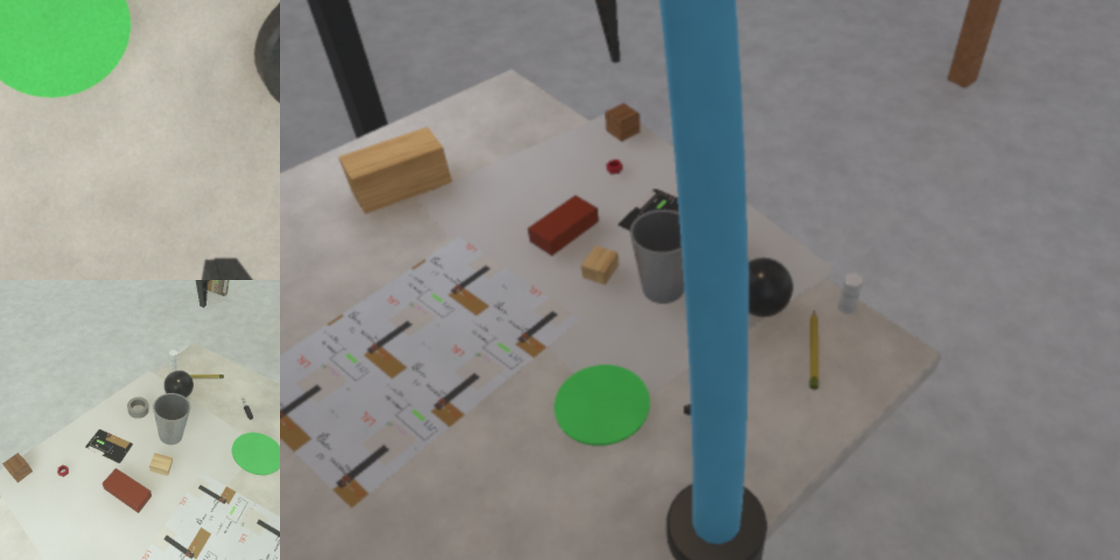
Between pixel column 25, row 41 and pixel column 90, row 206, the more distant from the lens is pixel column 90, row 206.
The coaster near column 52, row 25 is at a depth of 0.437 meters.
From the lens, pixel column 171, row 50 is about 0.468 meters away.
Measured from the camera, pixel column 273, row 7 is 0.463 meters away.
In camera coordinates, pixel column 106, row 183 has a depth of 0.523 meters.
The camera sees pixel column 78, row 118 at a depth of 0.486 meters.
